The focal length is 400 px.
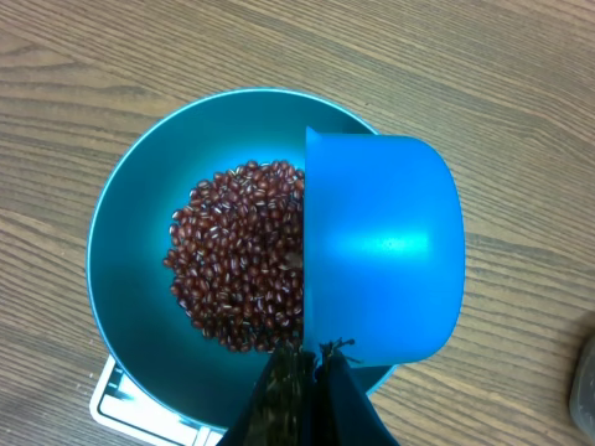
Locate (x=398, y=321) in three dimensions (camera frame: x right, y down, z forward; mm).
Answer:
(26, 26, 104)

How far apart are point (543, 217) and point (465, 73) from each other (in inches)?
5.17

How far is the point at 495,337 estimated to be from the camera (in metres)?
0.30

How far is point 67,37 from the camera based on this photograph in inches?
12.11

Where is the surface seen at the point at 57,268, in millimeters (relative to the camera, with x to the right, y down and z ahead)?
(-168, 32, 291)

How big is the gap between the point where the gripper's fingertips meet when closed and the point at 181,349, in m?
0.15

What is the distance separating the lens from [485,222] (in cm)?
30.6

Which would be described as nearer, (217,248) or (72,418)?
(217,248)

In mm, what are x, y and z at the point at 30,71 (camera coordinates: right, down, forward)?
(-196, -112, 304)

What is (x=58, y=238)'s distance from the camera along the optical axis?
29.3cm

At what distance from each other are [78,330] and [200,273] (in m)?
0.11

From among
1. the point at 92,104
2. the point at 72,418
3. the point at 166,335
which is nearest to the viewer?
the point at 166,335

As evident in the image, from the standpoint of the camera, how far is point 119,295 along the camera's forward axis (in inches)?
8.18

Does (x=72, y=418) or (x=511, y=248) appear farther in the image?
(x=511, y=248)

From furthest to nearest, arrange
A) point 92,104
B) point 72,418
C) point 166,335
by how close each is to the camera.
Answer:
point 92,104 > point 72,418 > point 166,335

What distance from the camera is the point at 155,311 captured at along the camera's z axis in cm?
23.1

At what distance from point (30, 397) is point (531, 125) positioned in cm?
42.2

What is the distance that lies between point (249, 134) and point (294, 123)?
0.094ft

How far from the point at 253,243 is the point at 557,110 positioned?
0.27 metres

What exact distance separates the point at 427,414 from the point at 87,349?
24.7cm

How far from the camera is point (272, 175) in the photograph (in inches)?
10.02

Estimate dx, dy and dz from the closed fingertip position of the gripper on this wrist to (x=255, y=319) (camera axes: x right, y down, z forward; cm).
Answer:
(-2.9, 2.3, 14.9)

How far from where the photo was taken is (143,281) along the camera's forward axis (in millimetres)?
230

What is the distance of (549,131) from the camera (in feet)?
1.03

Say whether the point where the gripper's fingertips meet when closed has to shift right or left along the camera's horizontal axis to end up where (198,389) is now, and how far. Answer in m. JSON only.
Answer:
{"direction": "left", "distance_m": 0.055}

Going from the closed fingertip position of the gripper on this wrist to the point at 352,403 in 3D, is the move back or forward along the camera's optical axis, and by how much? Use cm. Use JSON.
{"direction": "back", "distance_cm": 3.1}
